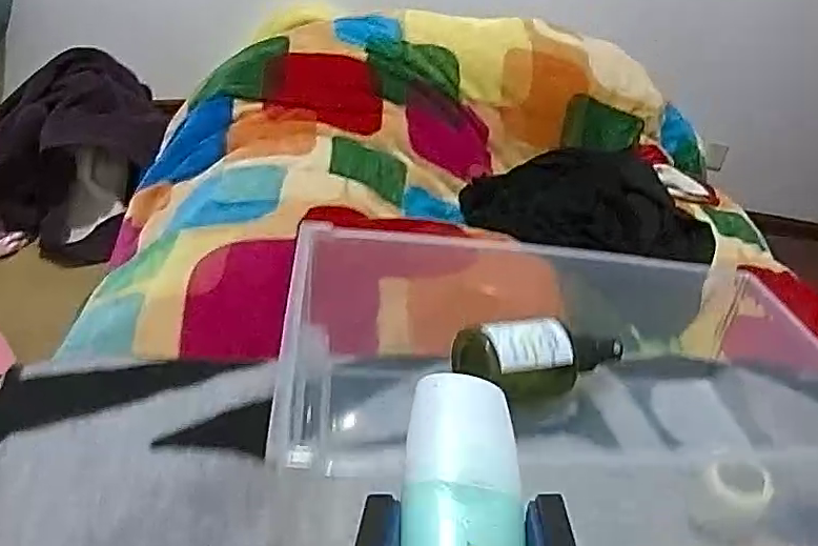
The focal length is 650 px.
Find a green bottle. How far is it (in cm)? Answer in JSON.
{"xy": [534, 360], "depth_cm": 30.7}
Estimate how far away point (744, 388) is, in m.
0.353
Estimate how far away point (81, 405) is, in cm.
27.2
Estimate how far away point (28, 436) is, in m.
0.248
